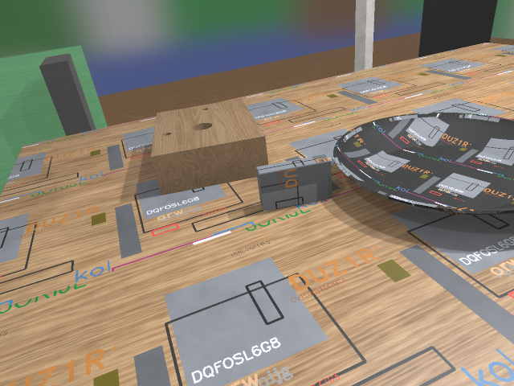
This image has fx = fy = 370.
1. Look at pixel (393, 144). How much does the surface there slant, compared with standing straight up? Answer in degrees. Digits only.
62
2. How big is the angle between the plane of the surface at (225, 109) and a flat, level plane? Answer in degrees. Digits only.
0
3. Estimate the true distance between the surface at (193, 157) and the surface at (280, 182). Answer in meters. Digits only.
0.12
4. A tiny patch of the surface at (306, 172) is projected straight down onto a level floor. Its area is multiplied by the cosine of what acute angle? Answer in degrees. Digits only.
90
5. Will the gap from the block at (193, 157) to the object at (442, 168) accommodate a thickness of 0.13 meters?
No
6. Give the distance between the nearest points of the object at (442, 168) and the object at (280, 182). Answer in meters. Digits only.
0.01
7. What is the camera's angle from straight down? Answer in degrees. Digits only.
60
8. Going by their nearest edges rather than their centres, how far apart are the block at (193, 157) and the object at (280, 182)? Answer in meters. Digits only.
0.06
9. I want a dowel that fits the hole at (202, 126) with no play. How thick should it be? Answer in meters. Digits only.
0.03
